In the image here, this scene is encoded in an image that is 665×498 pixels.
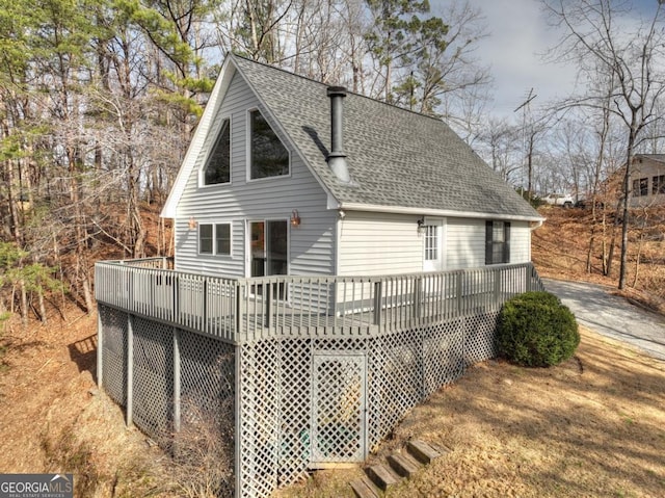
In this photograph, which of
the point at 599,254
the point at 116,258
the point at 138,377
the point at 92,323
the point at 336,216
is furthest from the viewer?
the point at 599,254

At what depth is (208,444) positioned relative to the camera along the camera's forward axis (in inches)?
281

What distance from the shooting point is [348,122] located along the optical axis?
1080 cm

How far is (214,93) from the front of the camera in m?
10.5

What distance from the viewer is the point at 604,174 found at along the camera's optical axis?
23.7 m

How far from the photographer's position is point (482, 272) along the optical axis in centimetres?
879

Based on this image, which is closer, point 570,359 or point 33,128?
point 570,359

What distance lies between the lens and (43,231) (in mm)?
14367

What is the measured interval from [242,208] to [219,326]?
13.9 feet

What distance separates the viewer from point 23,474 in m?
9.38

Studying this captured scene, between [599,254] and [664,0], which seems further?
[599,254]

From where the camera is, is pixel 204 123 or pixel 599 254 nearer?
pixel 204 123

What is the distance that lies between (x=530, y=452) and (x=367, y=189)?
18.0 ft

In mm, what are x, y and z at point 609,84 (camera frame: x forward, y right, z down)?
(17938, 12440, -7375)

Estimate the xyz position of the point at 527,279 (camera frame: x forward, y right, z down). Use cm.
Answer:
(1023, 499, 77)

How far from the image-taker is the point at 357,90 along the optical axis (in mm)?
25109

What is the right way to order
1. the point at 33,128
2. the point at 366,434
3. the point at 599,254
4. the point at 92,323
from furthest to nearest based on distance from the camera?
the point at 599,254 > the point at 92,323 > the point at 33,128 > the point at 366,434

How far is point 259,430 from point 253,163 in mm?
6163

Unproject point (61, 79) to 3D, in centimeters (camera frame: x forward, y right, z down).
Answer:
(1488, -1008, -631)

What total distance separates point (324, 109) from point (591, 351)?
8.84 meters

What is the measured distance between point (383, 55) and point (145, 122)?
591 inches

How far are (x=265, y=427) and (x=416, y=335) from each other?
125 inches

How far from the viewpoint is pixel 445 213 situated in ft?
31.9
